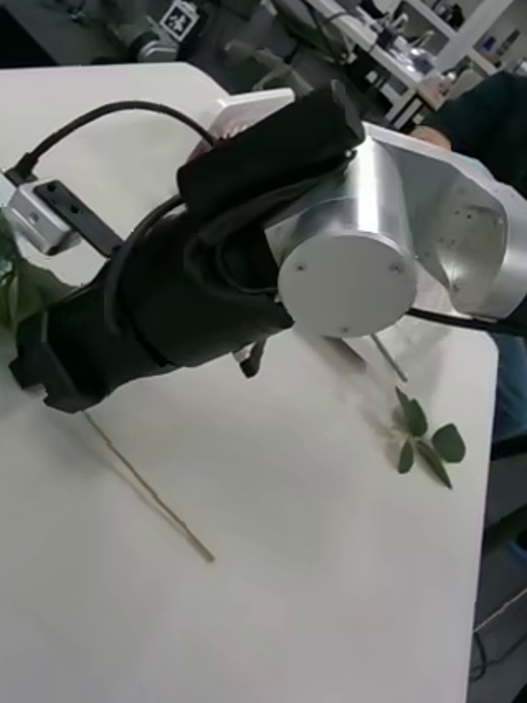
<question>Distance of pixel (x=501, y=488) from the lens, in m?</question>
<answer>2.461</answer>
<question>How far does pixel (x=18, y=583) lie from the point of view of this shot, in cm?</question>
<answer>37.2</answer>
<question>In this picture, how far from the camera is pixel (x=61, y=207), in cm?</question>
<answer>38.1</answer>
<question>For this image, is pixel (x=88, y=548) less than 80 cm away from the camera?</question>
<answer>yep</answer>
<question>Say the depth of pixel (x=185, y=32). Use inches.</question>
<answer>73.3</answer>
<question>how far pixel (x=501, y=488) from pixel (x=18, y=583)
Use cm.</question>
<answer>235.4</answer>
